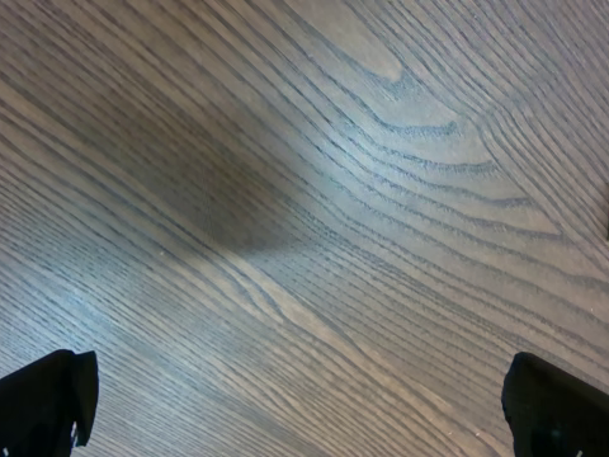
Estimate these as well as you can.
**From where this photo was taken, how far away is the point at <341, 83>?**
Approx. 0.200m

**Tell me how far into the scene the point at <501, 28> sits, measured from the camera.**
Approx. 0.204m

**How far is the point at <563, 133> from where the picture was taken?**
Approx. 0.225m

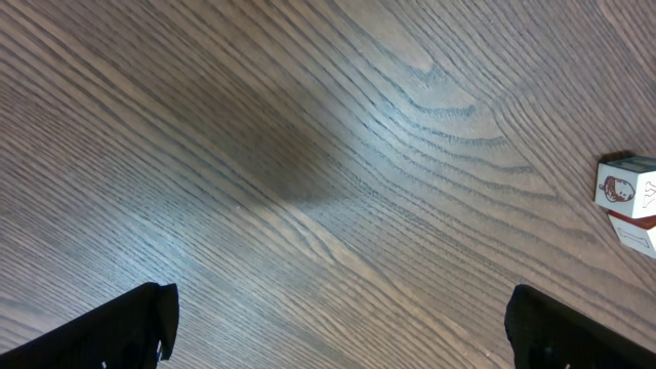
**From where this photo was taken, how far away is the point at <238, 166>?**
Approx. 0.203m

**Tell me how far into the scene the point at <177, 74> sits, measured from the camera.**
Approx. 0.184m

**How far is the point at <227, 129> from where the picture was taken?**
Approx. 0.196m

